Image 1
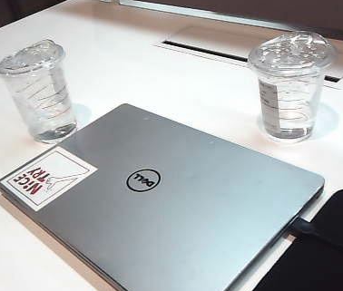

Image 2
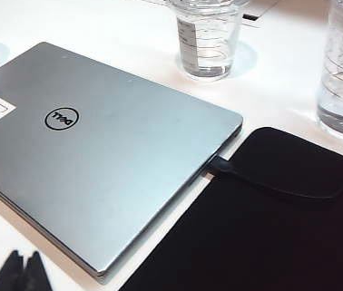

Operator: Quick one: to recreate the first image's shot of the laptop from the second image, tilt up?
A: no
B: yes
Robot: B
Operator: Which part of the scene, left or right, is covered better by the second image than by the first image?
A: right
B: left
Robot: A
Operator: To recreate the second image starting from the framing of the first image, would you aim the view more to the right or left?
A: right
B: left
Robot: A
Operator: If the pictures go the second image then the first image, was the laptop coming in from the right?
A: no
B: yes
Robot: A
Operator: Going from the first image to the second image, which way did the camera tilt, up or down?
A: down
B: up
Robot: A
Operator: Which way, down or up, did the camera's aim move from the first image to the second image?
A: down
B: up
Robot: A
